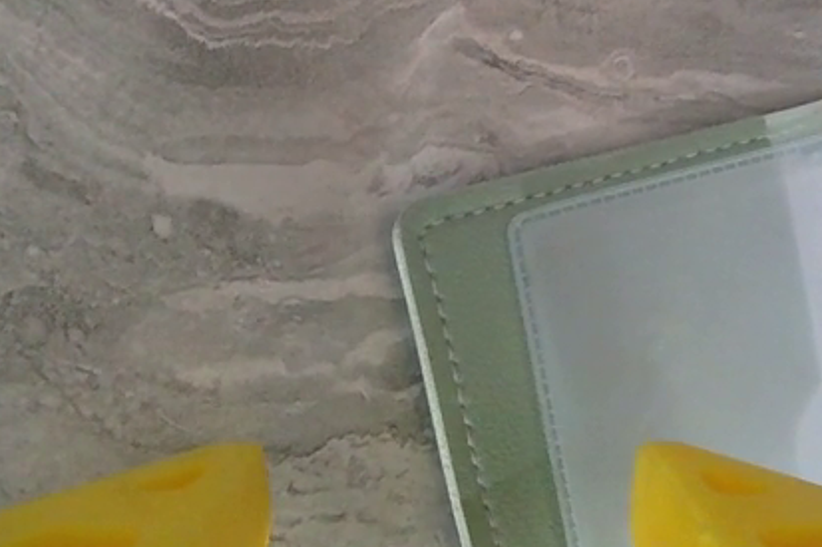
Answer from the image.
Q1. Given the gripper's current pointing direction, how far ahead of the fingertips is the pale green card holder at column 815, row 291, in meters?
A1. Something like 0.038 meters.

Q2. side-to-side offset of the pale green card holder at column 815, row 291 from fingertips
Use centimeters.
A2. Looks like 5.9 centimeters right.

